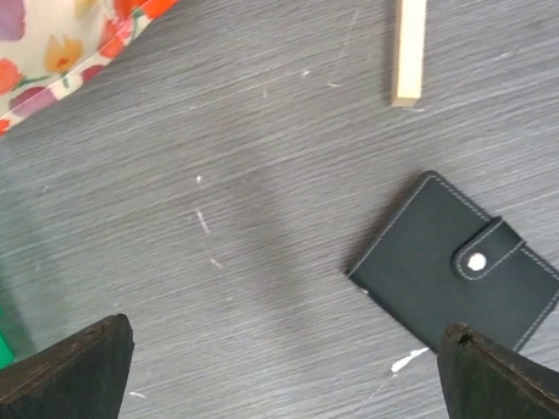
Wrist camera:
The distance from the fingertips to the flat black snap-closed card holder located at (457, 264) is 17.0cm.
